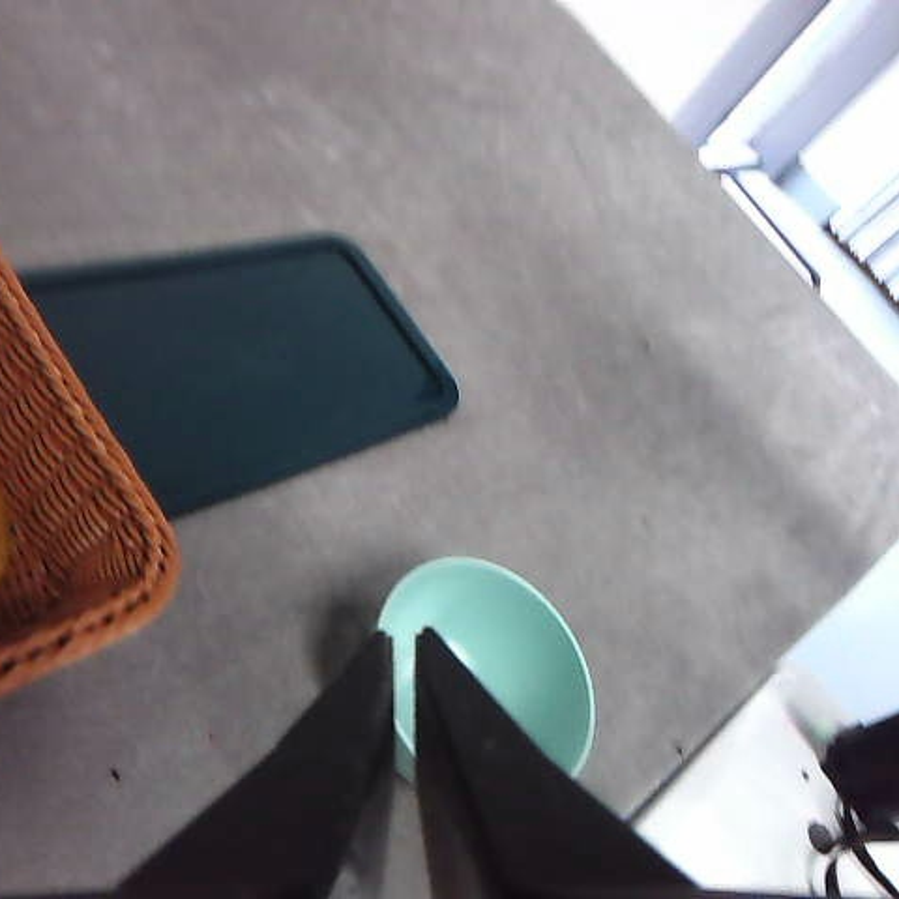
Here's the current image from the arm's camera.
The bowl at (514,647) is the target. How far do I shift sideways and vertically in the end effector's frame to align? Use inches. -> 2 in to the right; 7 in down.
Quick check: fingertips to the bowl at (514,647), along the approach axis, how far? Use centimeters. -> 28 cm.
